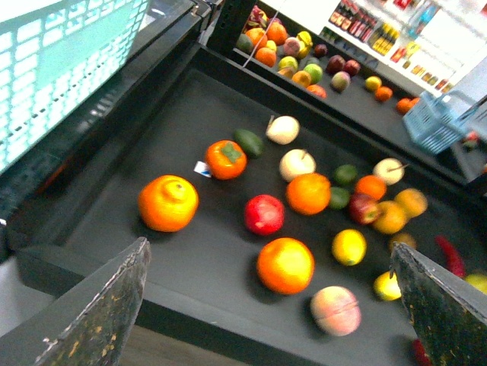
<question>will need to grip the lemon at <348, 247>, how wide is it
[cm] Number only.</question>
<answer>7.6</answer>
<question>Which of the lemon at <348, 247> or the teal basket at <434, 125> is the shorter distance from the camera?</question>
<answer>lemon</answer>
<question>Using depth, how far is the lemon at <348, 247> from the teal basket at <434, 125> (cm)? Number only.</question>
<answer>102.2</answer>
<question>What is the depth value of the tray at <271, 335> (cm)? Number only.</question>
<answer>43.2</answer>
